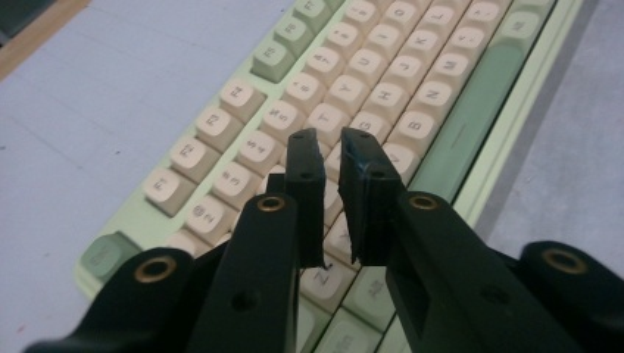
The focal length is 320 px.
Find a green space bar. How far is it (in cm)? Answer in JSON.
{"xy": [445, 166], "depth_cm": 12.9}
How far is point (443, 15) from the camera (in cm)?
16.3
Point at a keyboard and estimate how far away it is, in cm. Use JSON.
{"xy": [421, 71], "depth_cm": 15.2}
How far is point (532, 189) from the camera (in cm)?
14.5
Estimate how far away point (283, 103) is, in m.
0.152
